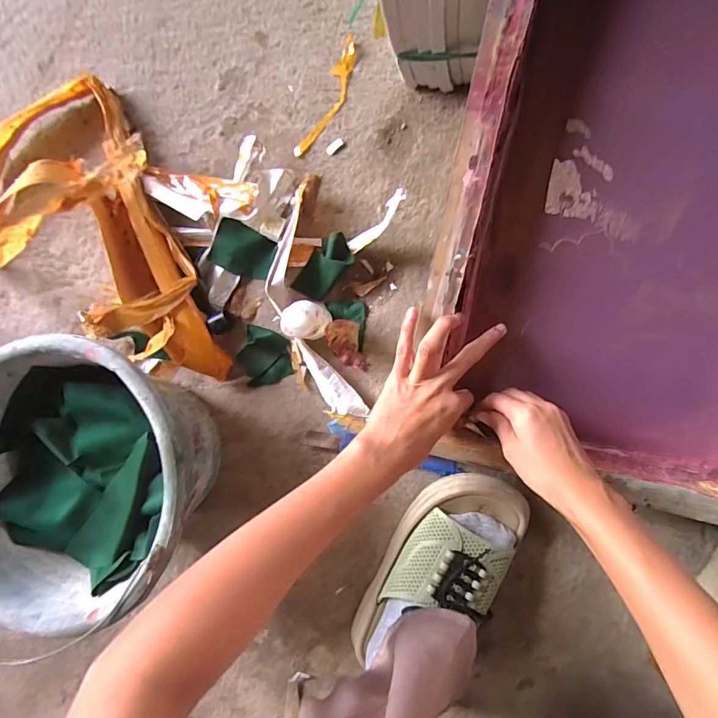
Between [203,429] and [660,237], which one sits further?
[203,429]

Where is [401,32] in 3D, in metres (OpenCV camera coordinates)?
(0.039, -0.299, 0.394)

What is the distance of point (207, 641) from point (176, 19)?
0.635 m

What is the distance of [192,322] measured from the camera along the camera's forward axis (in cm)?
47.0

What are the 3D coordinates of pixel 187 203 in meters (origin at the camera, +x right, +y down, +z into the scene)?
(-0.191, -0.173, 0.477)

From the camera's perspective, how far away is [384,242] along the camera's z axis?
1.573 ft

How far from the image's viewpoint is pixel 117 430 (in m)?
0.408

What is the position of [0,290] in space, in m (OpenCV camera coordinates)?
(-0.455, -0.087, 0.546)

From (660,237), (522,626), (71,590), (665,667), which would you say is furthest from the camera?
(522,626)

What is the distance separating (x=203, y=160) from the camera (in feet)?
1.669

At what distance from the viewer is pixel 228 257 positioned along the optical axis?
48.4cm

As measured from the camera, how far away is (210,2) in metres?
0.503

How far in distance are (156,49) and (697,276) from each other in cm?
62.4

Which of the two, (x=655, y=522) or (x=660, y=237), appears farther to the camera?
(x=655, y=522)

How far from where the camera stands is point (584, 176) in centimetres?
35.5

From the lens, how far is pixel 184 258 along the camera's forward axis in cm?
47.8

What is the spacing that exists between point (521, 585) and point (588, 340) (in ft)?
0.876

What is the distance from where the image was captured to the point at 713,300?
0.368 meters

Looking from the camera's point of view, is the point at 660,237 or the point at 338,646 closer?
the point at 660,237

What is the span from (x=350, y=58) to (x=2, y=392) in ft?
1.605

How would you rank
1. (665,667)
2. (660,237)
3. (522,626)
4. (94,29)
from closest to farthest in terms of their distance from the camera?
(665,667)
(660,237)
(522,626)
(94,29)

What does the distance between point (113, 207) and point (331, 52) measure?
1.021ft

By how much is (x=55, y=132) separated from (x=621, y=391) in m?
0.710
